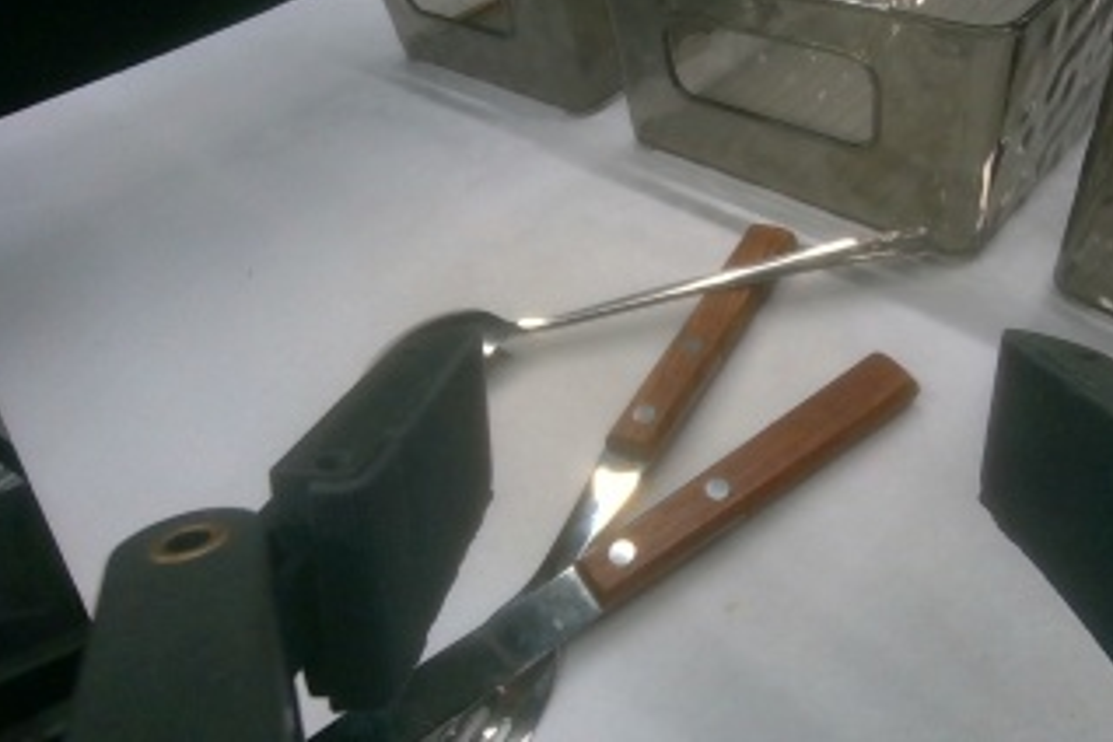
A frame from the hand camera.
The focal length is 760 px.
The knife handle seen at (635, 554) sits 17.1 cm from the camera.
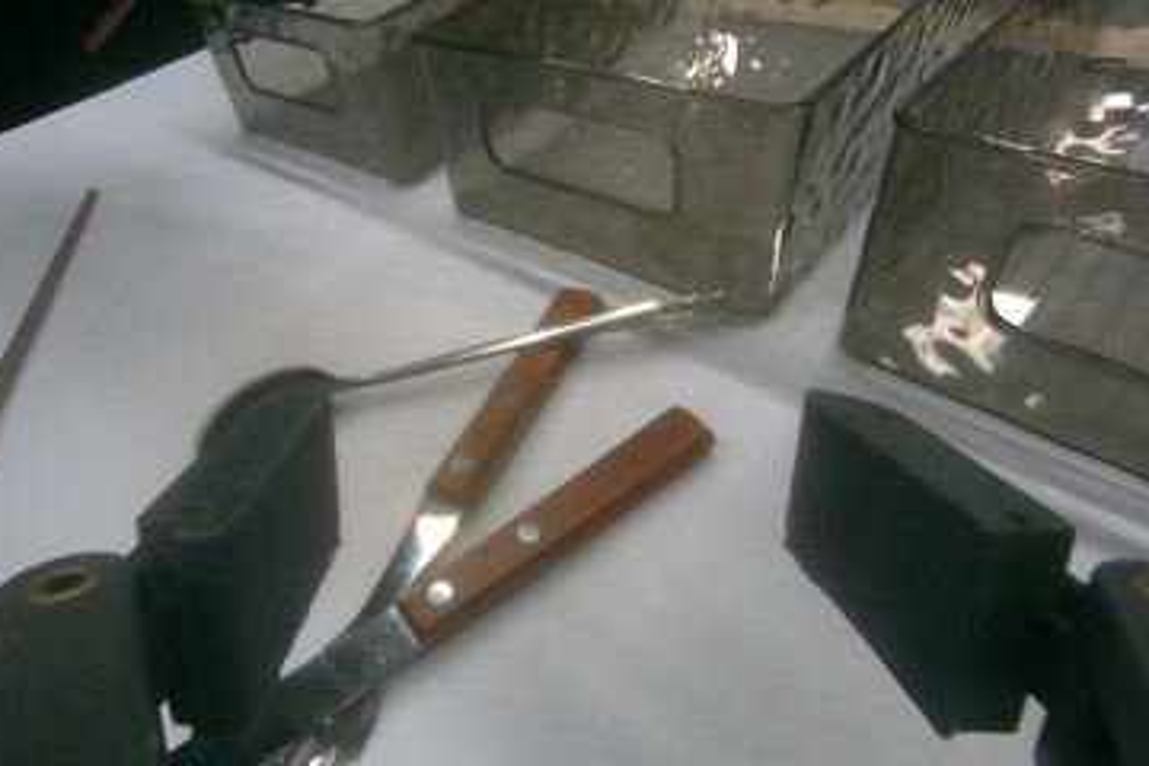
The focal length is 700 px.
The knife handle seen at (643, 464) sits 19.0 cm from the camera.
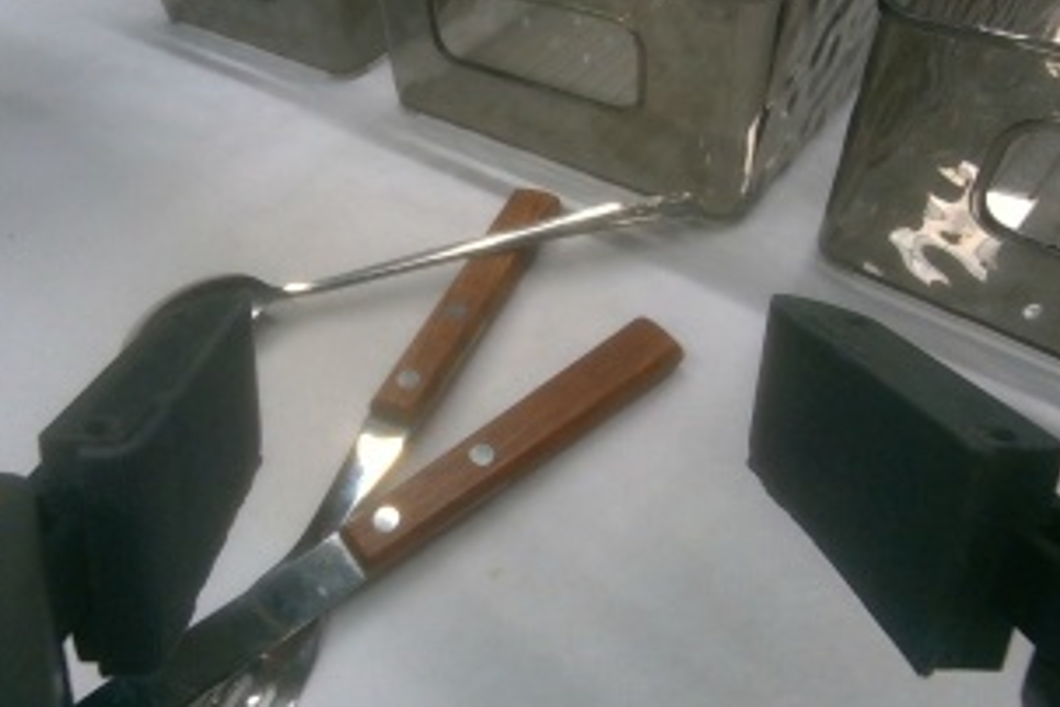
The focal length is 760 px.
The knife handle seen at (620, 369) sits 19.4 cm from the camera.
